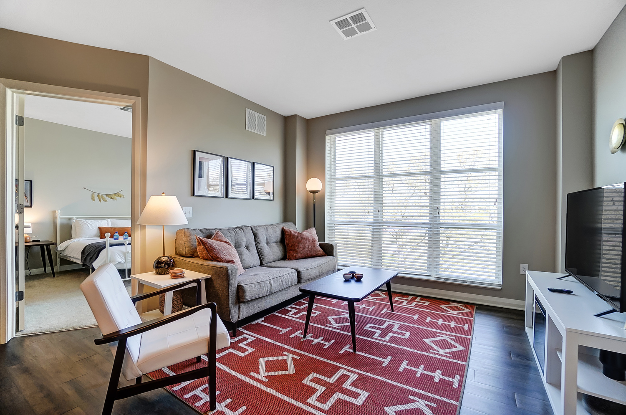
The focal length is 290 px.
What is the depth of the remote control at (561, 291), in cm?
204.3
